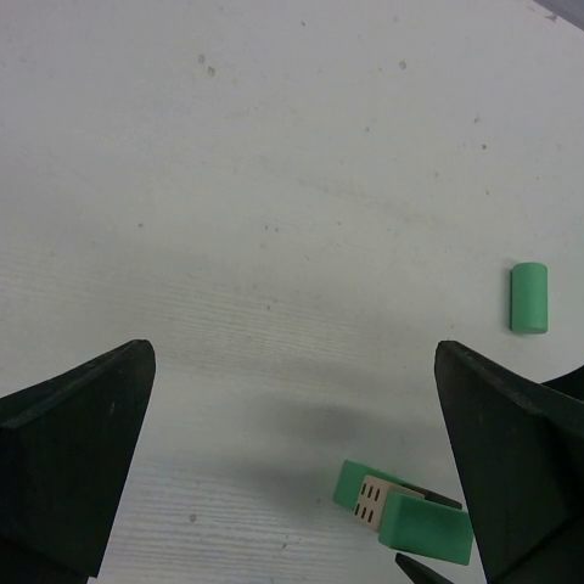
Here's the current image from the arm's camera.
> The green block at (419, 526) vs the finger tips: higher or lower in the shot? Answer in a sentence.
The green block at (419, 526) is lower in the shot.
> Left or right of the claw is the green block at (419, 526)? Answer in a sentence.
With the gripper as reference, the green block at (419, 526) sits to the right.
